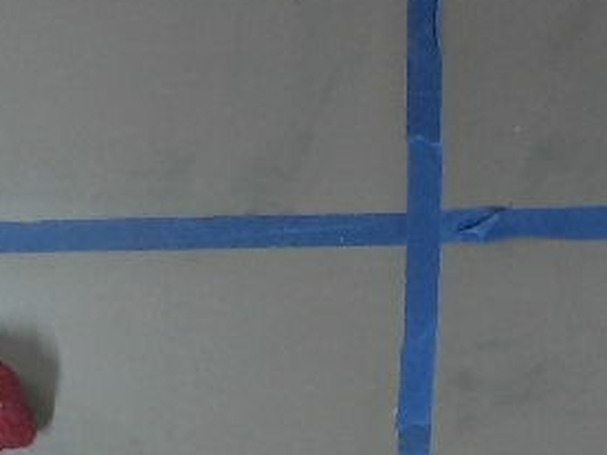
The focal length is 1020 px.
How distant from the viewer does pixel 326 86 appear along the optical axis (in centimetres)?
30.3

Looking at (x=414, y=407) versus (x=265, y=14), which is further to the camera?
(x=414, y=407)

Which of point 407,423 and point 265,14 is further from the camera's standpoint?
point 407,423

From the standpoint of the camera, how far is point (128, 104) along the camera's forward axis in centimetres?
29.9

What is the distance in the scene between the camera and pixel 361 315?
314 millimetres

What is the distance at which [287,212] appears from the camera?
30.8cm

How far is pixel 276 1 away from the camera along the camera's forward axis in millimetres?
299

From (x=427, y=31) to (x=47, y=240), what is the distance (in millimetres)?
126

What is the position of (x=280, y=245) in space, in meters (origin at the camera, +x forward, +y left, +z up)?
(0.309, 0.007, -0.005)

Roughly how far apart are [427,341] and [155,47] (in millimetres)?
120

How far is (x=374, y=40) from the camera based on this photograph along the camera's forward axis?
303 millimetres

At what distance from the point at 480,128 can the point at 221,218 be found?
0.079 meters

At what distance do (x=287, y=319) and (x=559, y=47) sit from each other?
0.110 metres

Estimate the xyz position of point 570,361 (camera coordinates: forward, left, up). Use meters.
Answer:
(0.321, -0.080, -0.041)

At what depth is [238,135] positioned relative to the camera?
303 millimetres

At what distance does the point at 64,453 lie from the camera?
0.313 metres

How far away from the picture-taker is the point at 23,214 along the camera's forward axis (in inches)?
11.86

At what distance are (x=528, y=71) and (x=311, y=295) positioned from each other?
0.293ft

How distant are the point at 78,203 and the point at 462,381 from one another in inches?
5.09

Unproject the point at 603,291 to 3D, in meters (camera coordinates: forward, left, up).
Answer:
(0.319, -0.089, -0.019)
